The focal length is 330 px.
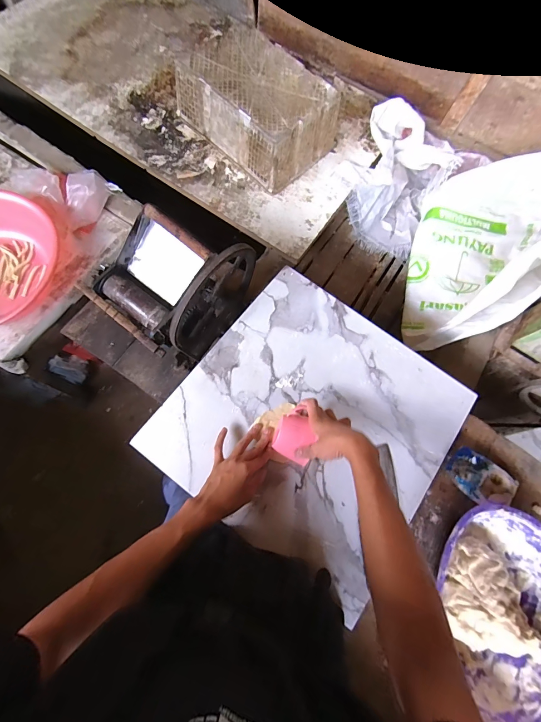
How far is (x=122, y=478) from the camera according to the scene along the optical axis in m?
1.35

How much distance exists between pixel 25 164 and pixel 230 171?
0.68 m

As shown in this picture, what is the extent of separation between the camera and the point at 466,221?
1076 millimetres

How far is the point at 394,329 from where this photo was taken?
44.54 inches

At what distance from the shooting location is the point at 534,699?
0.50 metres

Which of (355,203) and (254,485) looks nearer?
(254,485)

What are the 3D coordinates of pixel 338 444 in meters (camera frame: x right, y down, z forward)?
(0.101, 0.125, 0.487)

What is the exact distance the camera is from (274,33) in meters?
1.27

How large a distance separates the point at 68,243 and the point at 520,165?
1.43 metres

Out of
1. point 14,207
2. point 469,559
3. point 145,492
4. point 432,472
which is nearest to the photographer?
point 469,559

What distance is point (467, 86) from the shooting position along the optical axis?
113.3cm

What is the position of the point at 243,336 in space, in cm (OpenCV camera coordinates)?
(-5.7, -5.1, 68.7)

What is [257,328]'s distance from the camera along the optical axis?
0.69m

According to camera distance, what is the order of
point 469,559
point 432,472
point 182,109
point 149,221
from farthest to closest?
point 182,109
point 149,221
point 432,472
point 469,559

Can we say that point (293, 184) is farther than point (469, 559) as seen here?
Yes

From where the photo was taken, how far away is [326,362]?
678 mm

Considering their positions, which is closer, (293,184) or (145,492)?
(293,184)

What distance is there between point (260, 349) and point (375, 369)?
0.804 ft

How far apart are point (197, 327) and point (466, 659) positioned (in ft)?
2.57

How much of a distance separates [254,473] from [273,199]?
0.88 meters

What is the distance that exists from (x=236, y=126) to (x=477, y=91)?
0.86 meters

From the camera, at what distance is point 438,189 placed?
3.714 ft

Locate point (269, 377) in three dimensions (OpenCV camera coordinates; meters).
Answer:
(-0.003, 0.034, 0.663)
